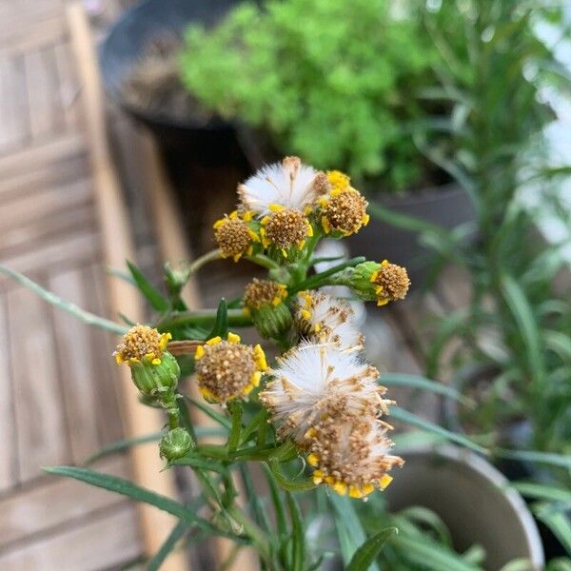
the cluster of yellow flowers @ 288,210 depth from viewpoint (centimeters) = 26.3
the narrow green leaf @ 135,495 depth from viewpoint (centimeters) = 26.7
the spot at 226,353 depth from viewpoint (centimeters) = 24.1
